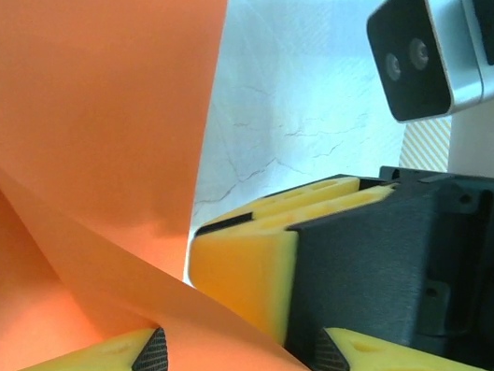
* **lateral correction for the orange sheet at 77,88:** Left by 4.3 centimetres.
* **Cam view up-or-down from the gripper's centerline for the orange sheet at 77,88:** Up.
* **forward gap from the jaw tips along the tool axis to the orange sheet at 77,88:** 3.3 centimetres.
